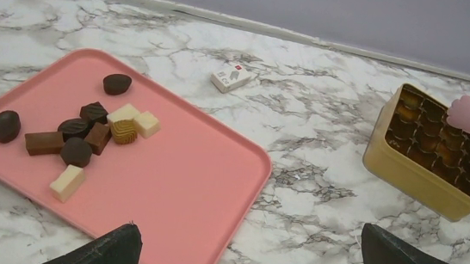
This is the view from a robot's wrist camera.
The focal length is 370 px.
how far do the fingers have to go forward to get to the pink tray at pixel column 176, row 182

about 20.8 centimetres

Does the end effector have to travel left to line up with the chocolate at pixel column 4, row 128? Yes or no?

yes

Moving forward 10 centimetres along where it's aimed, does the hand stay short of the chocolate at pixel column 4, row 128? Yes or no?

yes

